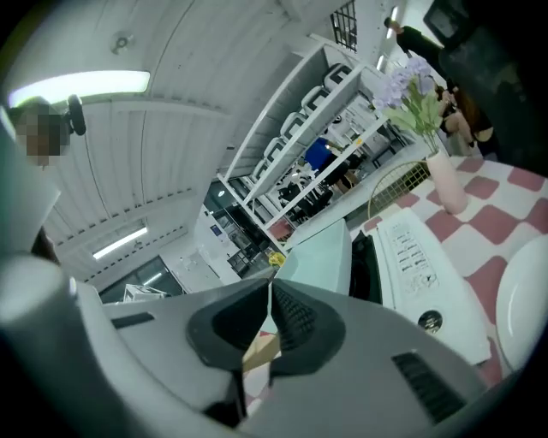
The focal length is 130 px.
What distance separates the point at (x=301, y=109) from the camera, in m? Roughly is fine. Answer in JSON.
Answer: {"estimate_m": 1.4}
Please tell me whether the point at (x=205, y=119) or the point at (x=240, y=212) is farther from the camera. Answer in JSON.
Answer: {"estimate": "point at (x=240, y=212)"}
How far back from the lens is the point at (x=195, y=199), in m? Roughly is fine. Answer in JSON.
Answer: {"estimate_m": 3.2}
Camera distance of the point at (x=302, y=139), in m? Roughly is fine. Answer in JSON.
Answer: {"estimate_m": 1.2}
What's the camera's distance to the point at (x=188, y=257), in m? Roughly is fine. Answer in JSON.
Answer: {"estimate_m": 3.7}
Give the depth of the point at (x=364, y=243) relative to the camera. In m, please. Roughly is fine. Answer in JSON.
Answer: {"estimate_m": 0.2}
